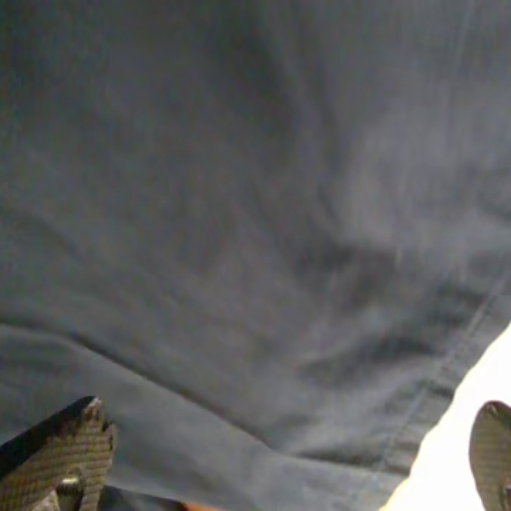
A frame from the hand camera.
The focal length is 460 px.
[request] Looking down the gripper's axis, how far ahead of the tips is the fabric located at <213, 212> (mm)? No need to be exact.
[reply] 90 millimeters
[request] by how far is the fabric located at <213, 212> above or below the gripper axis in the wrist cam image
(Unit: mm) No need to be exact.
[reply] Up 14 millimeters
[request] What's the sideways correction so the jaws line up with the fabric located at <213, 212> (mm)? No need to be exact.
[reply] Left 29 millimeters
